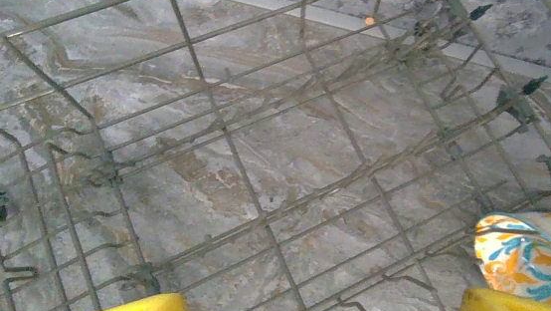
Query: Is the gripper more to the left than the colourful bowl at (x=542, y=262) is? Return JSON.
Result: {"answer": true}
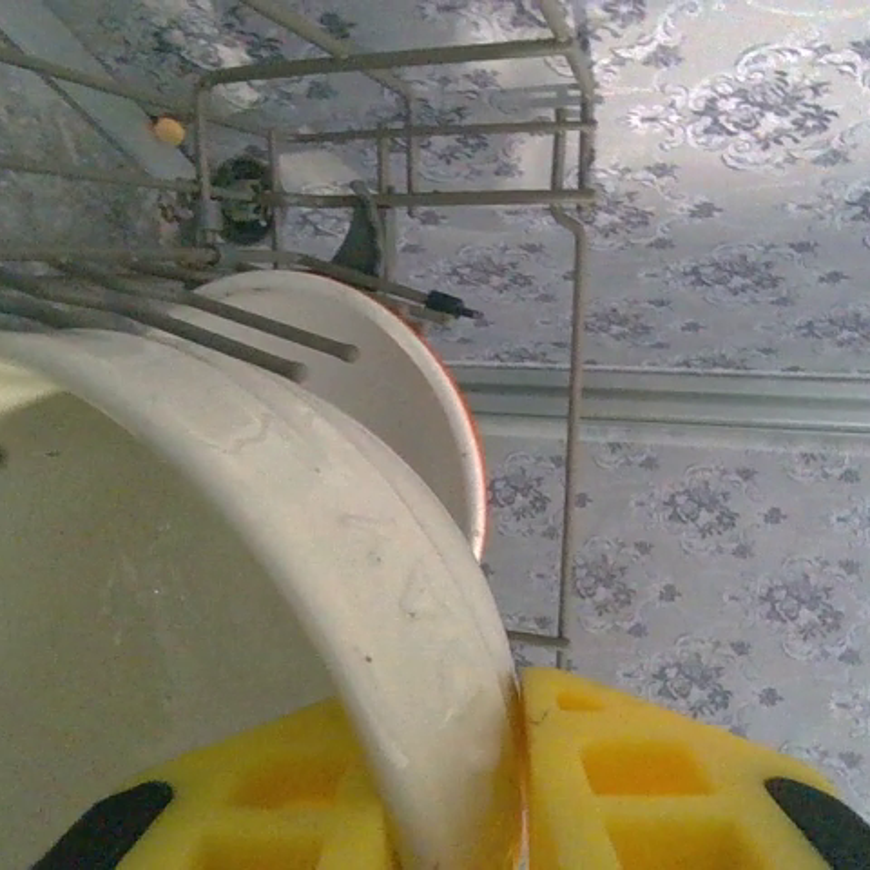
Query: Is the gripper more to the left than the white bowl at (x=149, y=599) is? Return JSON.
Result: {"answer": false}
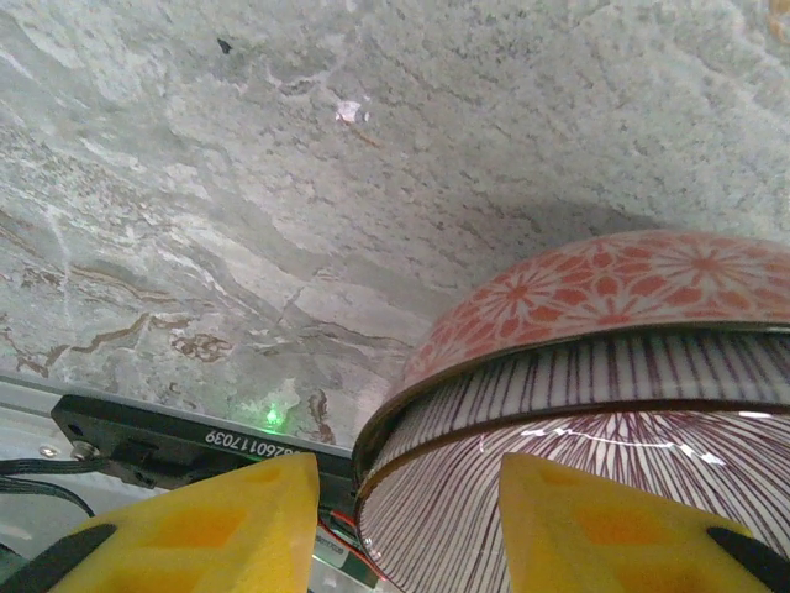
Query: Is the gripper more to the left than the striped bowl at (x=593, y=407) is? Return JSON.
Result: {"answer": true}
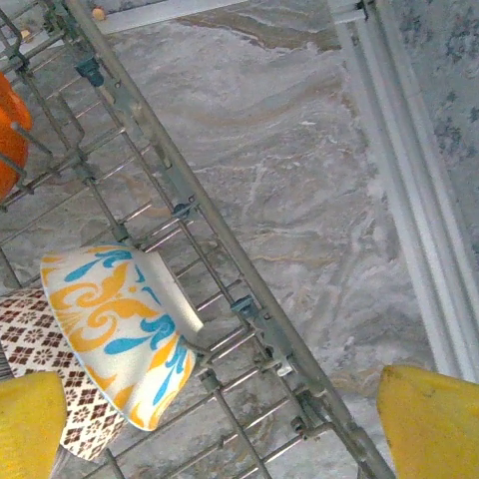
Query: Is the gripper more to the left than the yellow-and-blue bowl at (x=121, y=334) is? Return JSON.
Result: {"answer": false}
